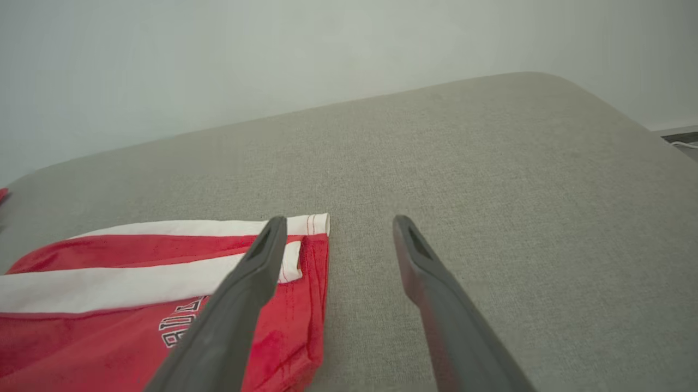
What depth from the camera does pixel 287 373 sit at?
0.481 ft

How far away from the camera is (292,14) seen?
47.3 centimetres

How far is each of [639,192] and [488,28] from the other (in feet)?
1.38

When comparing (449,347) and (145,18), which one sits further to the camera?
(145,18)

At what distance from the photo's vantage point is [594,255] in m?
0.19

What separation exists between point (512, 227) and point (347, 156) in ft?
0.57

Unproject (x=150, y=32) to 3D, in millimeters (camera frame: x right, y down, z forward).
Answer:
(-365, -300, 481)

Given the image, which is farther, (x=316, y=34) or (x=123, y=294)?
(x=316, y=34)

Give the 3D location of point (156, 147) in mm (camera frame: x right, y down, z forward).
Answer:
(-302, -73, 417)

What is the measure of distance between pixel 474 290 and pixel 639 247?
0.13 metres

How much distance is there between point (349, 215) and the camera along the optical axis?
24.2cm

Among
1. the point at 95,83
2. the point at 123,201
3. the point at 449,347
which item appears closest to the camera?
the point at 449,347

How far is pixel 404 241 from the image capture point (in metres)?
0.09

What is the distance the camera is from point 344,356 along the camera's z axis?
17.4cm

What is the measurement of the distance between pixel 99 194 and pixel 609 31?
922 mm

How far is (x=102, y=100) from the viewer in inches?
22.06

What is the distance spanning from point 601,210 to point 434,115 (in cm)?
20.0

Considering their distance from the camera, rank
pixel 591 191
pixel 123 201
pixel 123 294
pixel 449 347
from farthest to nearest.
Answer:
1. pixel 123 201
2. pixel 591 191
3. pixel 123 294
4. pixel 449 347

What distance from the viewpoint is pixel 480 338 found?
59 mm

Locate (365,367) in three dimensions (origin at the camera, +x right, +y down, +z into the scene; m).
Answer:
(0.011, 0.111, 0.169)

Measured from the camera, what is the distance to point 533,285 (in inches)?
7.22

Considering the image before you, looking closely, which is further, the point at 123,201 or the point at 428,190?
the point at 123,201

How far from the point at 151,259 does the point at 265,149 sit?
0.569 feet
